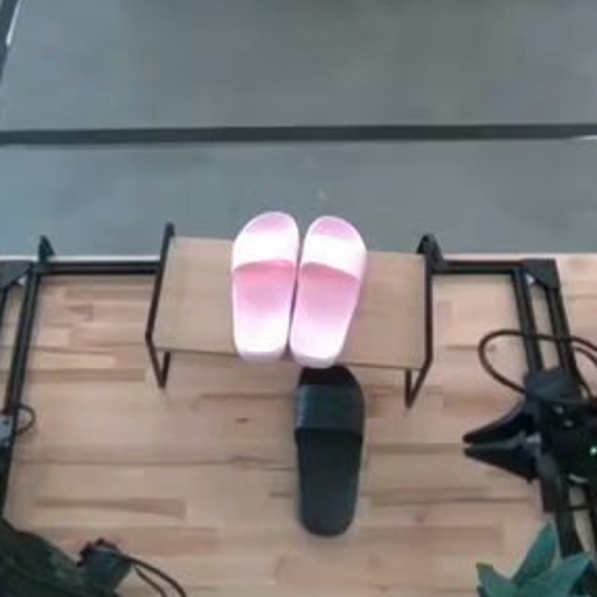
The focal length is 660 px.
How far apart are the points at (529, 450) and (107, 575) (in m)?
0.50
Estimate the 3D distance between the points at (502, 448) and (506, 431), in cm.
4.1
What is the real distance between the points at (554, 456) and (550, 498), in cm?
4.3
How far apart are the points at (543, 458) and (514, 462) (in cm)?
6.4
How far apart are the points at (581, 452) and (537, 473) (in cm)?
7.9
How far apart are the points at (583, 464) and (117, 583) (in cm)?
64.3
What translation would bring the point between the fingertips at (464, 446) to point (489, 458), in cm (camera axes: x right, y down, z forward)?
2.0, 1.1, -2.6
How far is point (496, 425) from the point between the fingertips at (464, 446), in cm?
4.3
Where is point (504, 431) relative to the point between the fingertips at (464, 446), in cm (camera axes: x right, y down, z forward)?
4.4, -1.8, -0.7
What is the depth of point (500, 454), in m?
0.74
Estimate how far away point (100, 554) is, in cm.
79.5
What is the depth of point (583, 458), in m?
0.71
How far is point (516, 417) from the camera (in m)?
0.75
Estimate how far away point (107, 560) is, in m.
0.80
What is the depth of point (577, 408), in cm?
66.1
